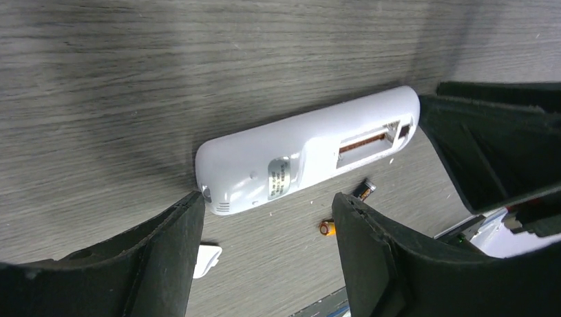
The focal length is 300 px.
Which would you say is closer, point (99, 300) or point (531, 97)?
point (99, 300)

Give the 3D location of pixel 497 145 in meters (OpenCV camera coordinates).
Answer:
(0.122, -0.007, 0.166)

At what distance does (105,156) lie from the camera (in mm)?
118

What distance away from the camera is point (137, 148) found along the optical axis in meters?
0.124

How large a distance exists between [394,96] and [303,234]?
0.410ft

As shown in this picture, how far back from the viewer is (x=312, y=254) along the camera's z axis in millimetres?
265

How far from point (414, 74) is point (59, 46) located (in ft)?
0.626

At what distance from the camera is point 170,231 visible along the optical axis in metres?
0.096

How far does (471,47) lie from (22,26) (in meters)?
0.253

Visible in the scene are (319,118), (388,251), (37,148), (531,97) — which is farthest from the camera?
(531,97)

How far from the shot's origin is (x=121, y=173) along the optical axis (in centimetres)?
12.6

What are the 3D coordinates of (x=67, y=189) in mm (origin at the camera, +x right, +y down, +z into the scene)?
(-85, 12, 118)

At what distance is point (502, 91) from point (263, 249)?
0.191 metres

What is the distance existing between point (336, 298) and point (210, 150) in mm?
309

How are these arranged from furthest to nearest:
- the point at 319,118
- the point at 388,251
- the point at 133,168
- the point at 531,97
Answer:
the point at 531,97, the point at 319,118, the point at 133,168, the point at 388,251

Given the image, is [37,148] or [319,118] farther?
[319,118]

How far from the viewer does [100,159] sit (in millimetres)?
118

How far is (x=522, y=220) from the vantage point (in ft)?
0.554

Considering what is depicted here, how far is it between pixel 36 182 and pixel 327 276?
0.274 metres

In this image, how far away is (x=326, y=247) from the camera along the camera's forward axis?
0.272m

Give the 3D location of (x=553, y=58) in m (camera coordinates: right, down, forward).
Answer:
(0.281, -0.104, 0.307)

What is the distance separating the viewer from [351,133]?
0.535 feet
